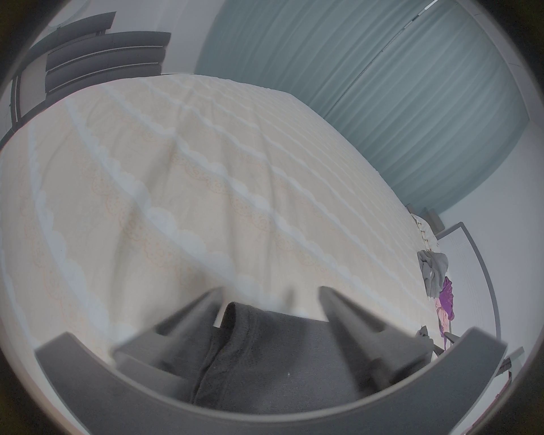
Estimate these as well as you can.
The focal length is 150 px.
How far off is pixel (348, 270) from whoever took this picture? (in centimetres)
18.0
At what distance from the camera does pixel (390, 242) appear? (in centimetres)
32.6
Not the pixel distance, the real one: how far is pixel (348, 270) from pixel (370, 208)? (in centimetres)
26.5
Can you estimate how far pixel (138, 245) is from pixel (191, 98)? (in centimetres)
28.5
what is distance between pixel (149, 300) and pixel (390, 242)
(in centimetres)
47.1
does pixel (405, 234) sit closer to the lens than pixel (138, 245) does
no
